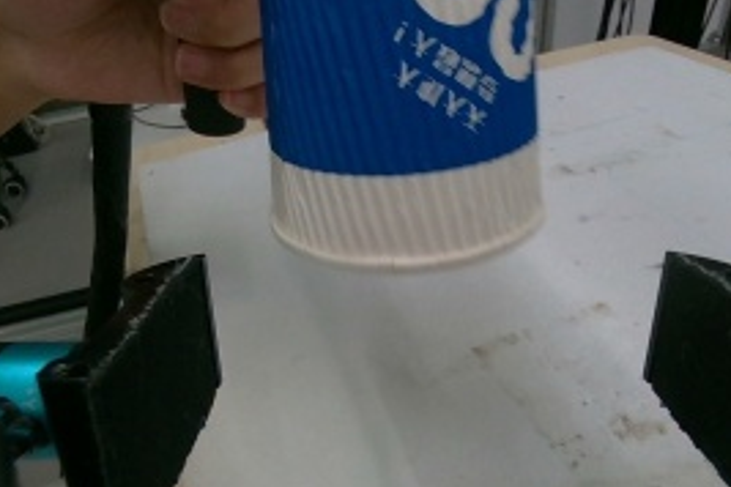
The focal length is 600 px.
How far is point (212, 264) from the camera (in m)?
0.357
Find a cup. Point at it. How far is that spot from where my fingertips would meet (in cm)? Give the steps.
Where the fingertips would meet: at (433, 356), depth: about 11.2 cm
Cup: at (401, 124), depth: about 12.5 cm
Forward = object depth - fingertip depth = 12.5 - 11.2 = 1.3 cm
Right of the fingertips: about -0.6 cm
Down from the fingertips: about -4.8 cm
Total distance = sqrt(forward^2 + right^2 + down^2) = sqrt(1.3^2 + (-0.6)^2 + (-4.8)^2) = 5.0 cm
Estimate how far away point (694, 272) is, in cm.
9.7
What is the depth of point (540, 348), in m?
0.278
